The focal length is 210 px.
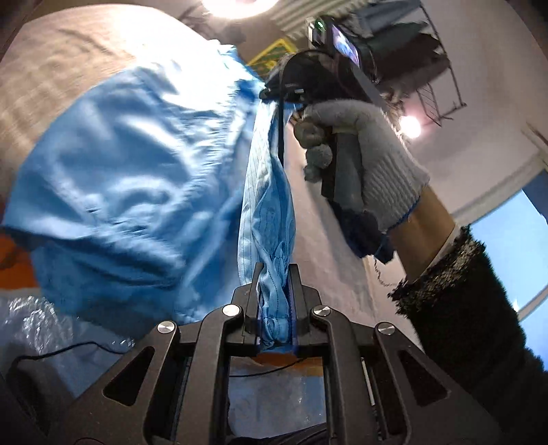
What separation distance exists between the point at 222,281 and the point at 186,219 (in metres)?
0.058

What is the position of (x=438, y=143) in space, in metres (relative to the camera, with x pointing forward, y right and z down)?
(1.415, 1.514, -0.684)

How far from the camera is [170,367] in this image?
49mm

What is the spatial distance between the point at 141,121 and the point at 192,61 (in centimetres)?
24.6

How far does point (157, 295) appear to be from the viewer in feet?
0.375

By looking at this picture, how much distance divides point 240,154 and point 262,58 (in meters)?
0.994

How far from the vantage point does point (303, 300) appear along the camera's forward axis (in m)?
0.089

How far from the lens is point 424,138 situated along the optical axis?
154.8 cm

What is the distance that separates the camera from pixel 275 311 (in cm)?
9.7

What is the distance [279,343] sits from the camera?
0.298ft

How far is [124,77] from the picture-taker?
14.2 centimetres

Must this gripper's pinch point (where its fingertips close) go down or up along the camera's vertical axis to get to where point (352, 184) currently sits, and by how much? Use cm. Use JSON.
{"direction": "up", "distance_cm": 5.3}

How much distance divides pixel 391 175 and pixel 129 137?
199mm

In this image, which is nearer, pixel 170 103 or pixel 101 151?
pixel 101 151

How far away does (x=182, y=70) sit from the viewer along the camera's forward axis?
0.252 metres

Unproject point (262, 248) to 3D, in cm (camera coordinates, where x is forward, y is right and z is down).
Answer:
(11.9, -0.7, 1.7)

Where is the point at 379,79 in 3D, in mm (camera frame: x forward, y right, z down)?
(819, 542, -715)

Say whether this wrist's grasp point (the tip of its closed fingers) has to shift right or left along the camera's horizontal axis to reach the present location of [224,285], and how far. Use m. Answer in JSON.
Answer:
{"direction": "left", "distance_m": 0.041}

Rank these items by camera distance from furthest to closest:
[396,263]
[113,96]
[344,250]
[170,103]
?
[396,263] > [344,250] > [170,103] > [113,96]

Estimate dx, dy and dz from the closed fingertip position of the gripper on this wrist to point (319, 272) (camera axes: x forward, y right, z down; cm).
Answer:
(21.9, 7.8, 5.9)

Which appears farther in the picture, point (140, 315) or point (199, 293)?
point (199, 293)

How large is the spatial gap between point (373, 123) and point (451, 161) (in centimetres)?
191.9

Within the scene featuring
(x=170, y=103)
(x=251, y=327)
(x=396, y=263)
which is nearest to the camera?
(x=251, y=327)

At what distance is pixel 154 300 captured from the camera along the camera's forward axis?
0.112 metres

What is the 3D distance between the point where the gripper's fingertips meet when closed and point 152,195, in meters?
0.108

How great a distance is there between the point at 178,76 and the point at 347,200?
0.973ft
